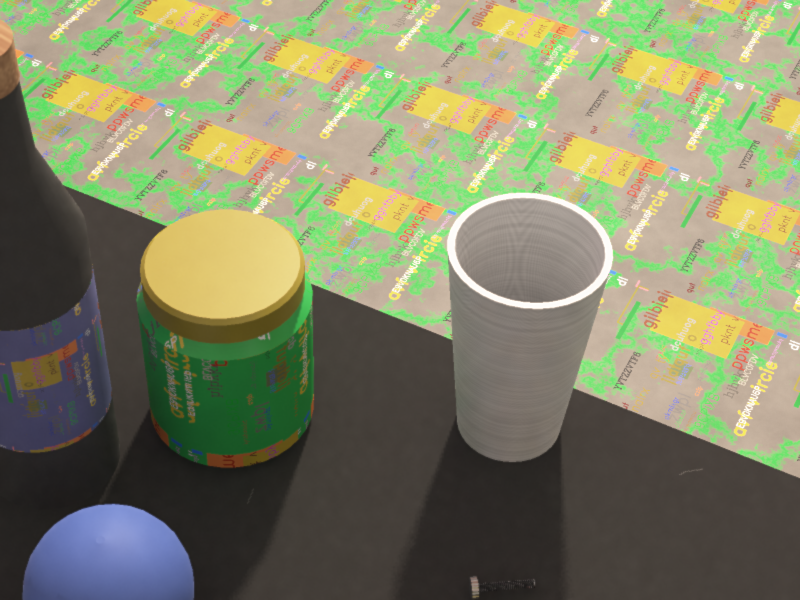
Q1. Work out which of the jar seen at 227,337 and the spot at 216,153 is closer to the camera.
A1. the jar seen at 227,337

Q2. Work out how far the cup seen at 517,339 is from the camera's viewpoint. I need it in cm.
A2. 65.4 cm

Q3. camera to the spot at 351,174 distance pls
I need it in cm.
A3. 202.3 cm

